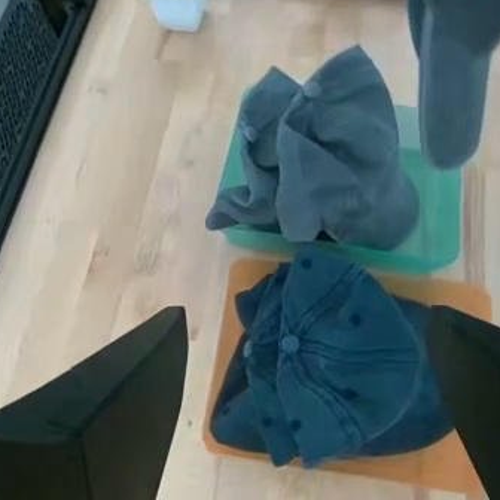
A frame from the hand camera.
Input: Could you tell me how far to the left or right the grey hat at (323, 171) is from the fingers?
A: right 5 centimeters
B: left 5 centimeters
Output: A
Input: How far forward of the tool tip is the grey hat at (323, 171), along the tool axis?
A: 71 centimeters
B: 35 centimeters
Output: B
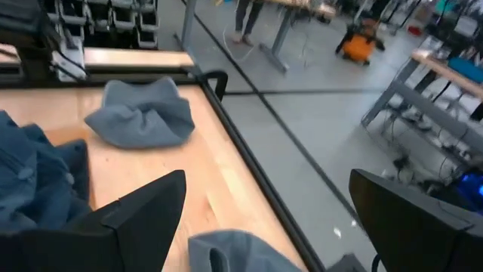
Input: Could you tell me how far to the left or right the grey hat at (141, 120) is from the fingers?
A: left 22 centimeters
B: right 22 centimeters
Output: A
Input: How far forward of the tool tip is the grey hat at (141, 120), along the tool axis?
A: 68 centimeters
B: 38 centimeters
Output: B
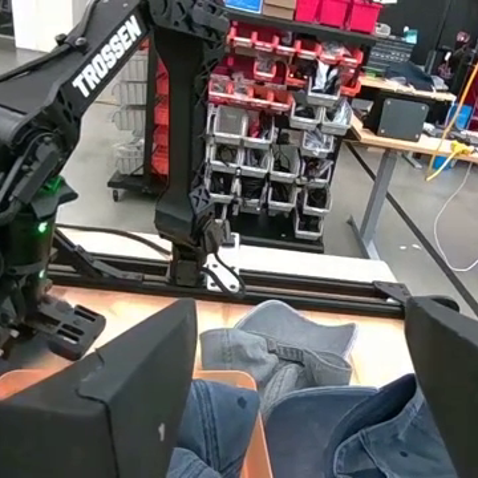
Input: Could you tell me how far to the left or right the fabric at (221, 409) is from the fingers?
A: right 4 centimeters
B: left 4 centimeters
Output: B
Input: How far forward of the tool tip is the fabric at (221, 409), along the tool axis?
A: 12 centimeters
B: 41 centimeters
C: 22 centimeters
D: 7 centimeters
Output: C
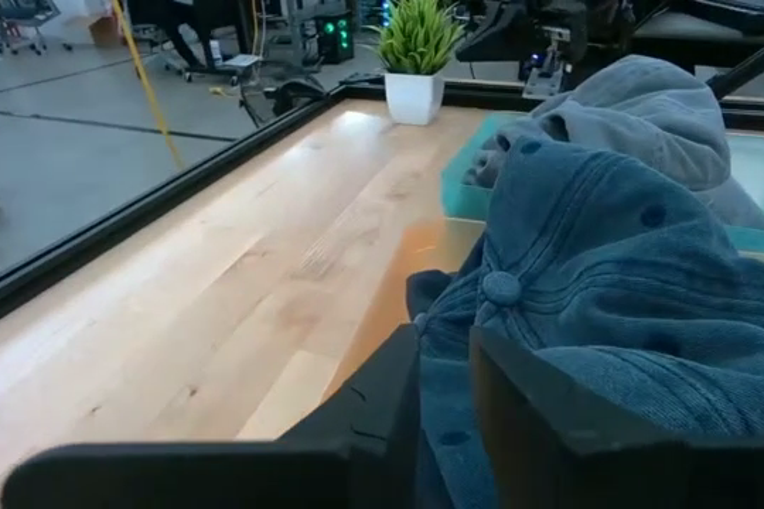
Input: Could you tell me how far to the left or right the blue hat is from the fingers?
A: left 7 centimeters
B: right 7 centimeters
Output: B
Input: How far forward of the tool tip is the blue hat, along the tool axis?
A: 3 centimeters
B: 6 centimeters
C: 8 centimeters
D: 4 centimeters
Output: B
